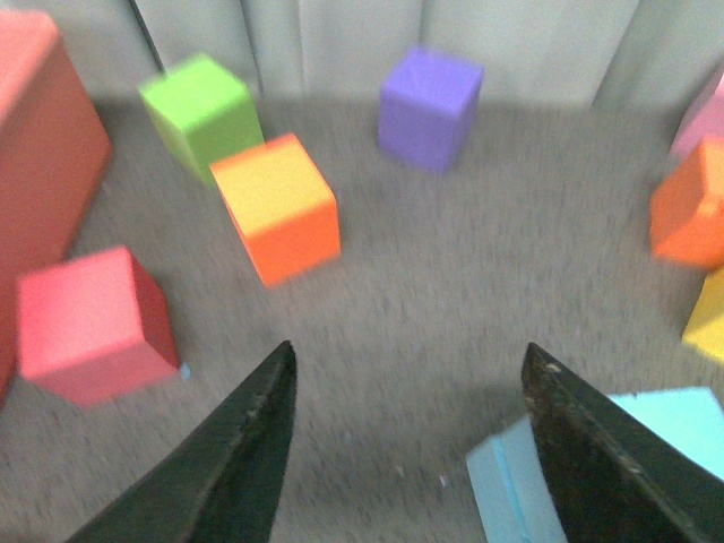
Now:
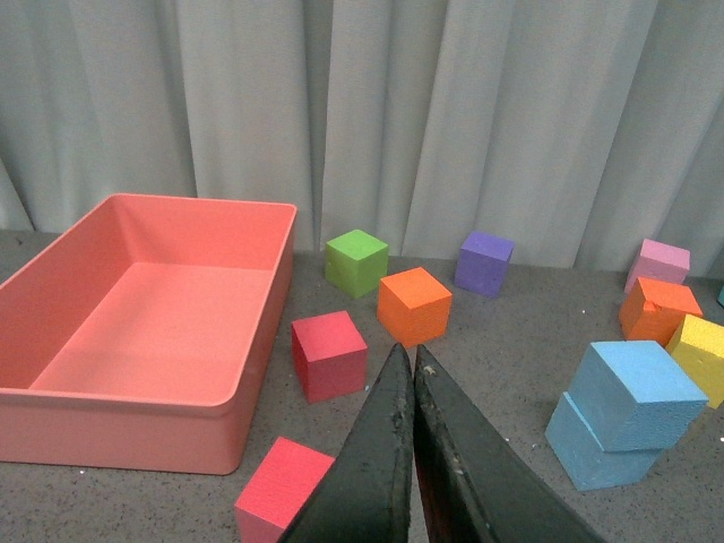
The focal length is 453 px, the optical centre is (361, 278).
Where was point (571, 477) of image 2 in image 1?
out of view
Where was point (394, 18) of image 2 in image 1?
out of view
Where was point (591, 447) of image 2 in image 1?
out of view
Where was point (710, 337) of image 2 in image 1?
out of view
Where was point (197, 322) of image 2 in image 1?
out of view
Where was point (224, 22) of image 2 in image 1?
out of view
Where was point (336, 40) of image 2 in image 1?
out of view
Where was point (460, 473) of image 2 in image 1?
on the gripper
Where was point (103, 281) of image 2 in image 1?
out of view
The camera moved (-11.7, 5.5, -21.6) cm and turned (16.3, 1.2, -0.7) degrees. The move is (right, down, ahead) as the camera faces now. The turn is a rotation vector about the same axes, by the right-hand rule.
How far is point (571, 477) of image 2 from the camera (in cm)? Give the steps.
Same point in image 1: out of view, so can't triangulate
Depth ≈ 39.1 cm
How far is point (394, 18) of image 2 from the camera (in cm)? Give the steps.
Same point in image 1: out of view, so can't triangulate
Depth ≈ 54.0 cm
